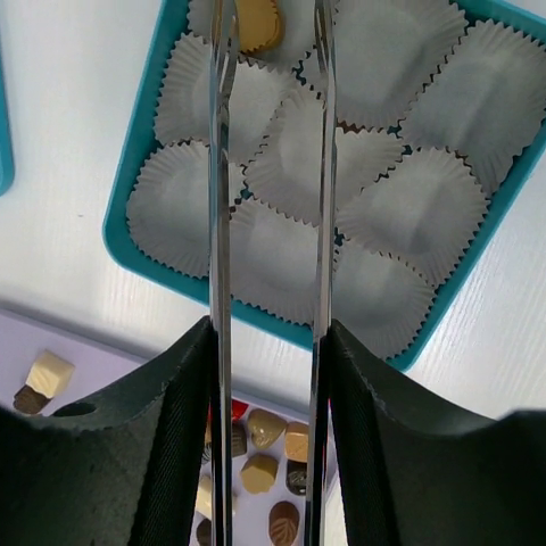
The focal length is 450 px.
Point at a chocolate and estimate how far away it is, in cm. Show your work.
Position in the image: (284, 514)
Edges: (269, 523), (298, 523)
Apparent span = 298 - 269 = 29 px
Physical span ~ 2.3 cm
Distance from the camera = focal length * physical span / apparent span = 450 * 2.3 / 29 = 35.7 cm
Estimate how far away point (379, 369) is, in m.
0.098
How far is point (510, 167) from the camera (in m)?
0.224
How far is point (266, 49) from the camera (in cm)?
23.1
